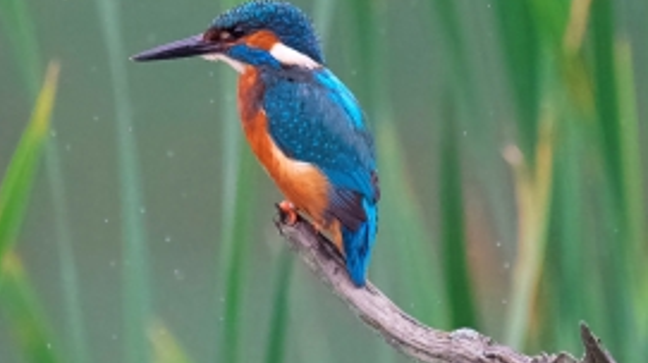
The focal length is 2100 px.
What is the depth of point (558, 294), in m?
0.946
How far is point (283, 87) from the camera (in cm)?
97.4
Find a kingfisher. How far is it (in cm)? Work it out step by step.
Location: (297, 120)
Opposite edges: (230, 10), (367, 280)
Size in pixels = √((367 - 230)² + (280 - 10)²) = 303 px
Real size ≈ 13.9 cm
Distance from the camera = focal length · real size / size in pixels = 2100 · 13.9 / 303 = 96.3 cm
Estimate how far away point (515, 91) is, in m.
0.922
